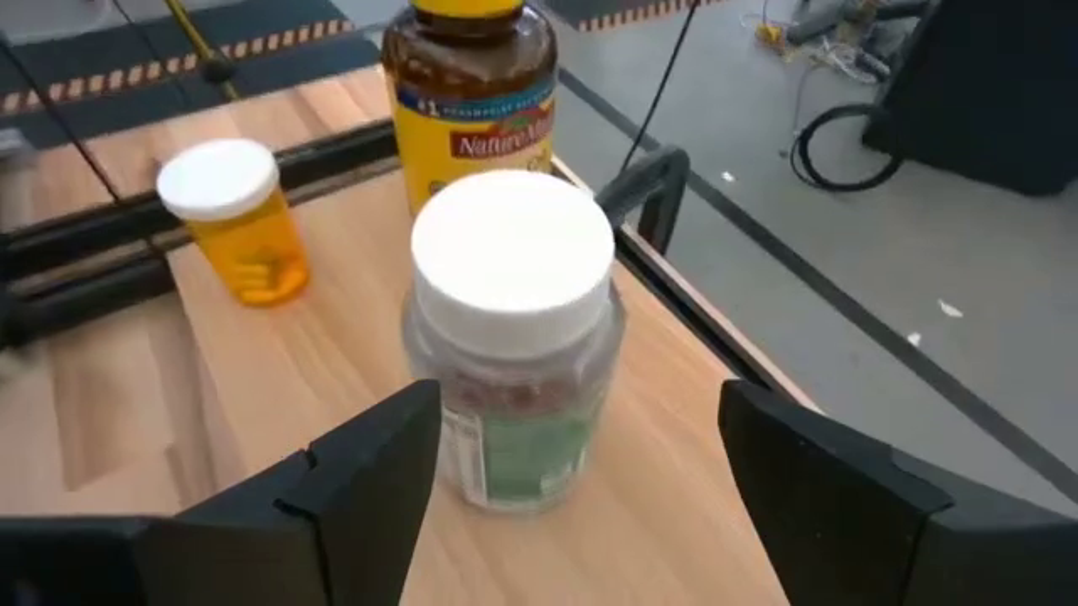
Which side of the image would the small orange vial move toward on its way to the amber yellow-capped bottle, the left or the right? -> right
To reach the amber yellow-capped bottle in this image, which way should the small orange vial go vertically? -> up
